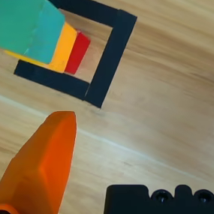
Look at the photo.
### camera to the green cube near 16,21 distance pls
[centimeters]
19.8 cm

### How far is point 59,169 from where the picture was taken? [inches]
4.4 in

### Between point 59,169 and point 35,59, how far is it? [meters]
0.117 m

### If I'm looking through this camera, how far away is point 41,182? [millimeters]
97 mm

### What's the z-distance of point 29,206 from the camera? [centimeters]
9.4 cm

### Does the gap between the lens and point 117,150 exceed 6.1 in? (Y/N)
Y

